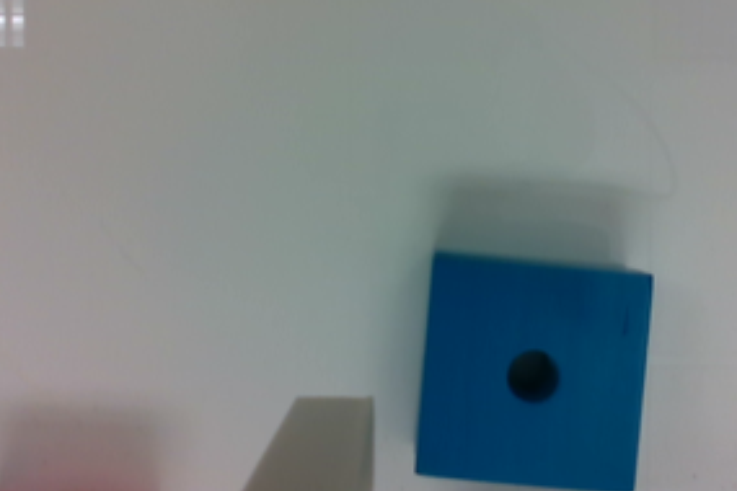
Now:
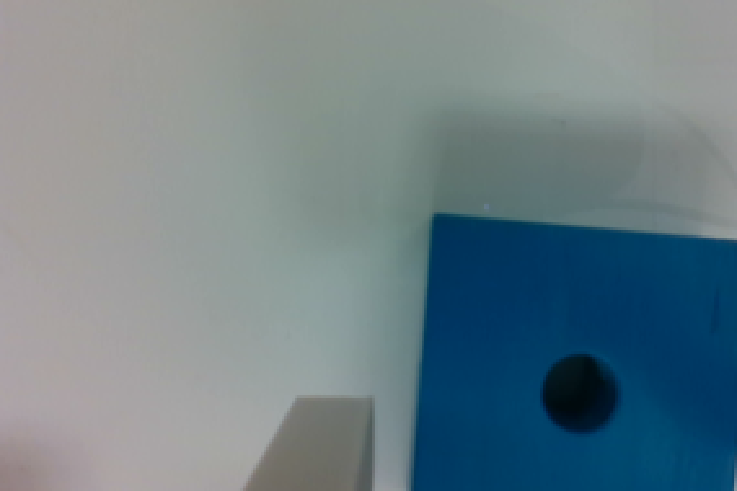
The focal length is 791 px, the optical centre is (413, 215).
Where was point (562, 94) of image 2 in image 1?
[527, 163]
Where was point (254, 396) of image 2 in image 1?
[306, 376]
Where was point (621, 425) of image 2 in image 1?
[561, 398]
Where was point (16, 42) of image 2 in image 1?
[138, 124]
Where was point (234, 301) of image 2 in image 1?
[291, 308]
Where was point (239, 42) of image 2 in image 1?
[296, 125]
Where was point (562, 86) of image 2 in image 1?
[527, 157]
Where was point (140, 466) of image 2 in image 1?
[225, 424]
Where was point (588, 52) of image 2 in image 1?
[546, 133]
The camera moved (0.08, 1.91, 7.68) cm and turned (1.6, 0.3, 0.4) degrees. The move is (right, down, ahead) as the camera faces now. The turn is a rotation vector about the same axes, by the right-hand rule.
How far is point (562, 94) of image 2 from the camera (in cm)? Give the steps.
In image 1: (527, 163)
Lens distortion: small
Corrected for the turn = (527, 163) rotated by (-1.6, -0.3, -0.4) degrees = (522, 184)
Shift in y = 184 - 94 = 90 px
Pixels from centre = 184 - 215 = -31 px
Depth = (focal length × move down - pixels from centre × move ahead) / shift = (791 × 1.91 - (-31) × 7.68) / 90 = (1510.81 - (-238.08)) / 90 = 1748.89 / 90 = 19.4 cm
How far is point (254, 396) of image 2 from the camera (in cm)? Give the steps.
In image 1: (306, 376)
Lens distortion: small
Corrected for the turn = (306, 376) rotated by (-1.6, -0.3, -0.4) degrees = (302, 400)
Shift in x = 302 - 254 = 48 px
Pixels from centre = 302 - 413 = -111 px
Depth = (focal length × move right - pixels from centre × move ahead) / shift = (791 × 0.08 - (-111) × 7.68) / 48 = (63.28 - (-852.48)) / 48 = 915.76 / 48 = 19.1 cm
